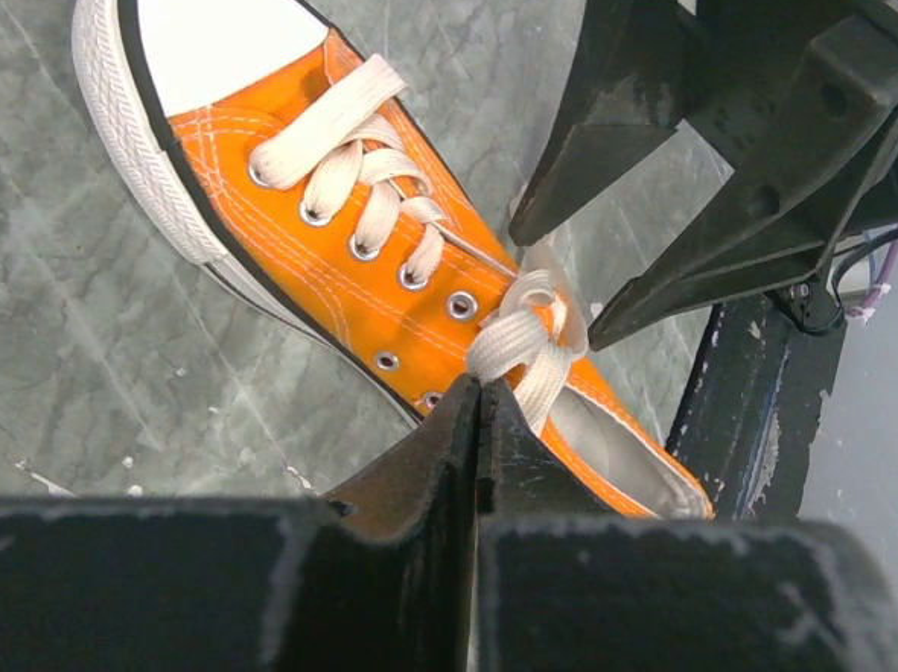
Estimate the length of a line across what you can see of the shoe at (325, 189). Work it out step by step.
Actual size ~ 21.2 cm
Endpoints: (77, 4), (635, 421)
Size in pixels = sqrt((635 - 77)**2 + (421 - 4)**2) = 697 px
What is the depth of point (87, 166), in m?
0.191
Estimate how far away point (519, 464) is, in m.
0.093
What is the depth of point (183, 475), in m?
0.194
